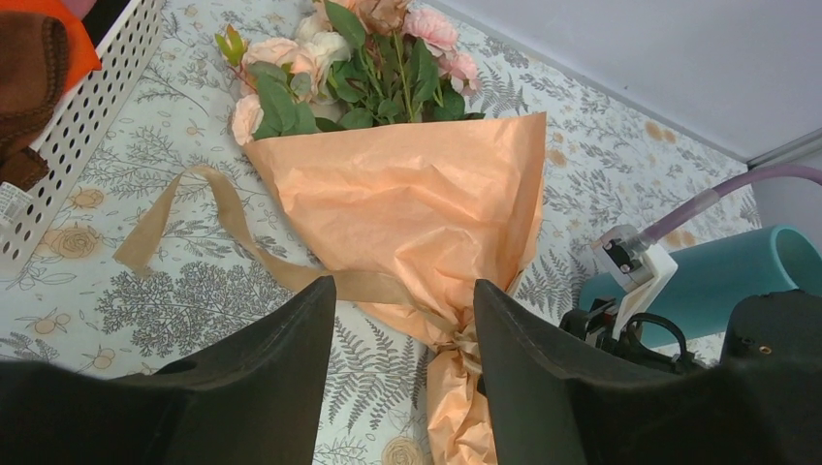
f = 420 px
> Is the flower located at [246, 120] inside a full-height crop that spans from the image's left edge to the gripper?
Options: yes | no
yes
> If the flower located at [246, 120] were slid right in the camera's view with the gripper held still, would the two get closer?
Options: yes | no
yes
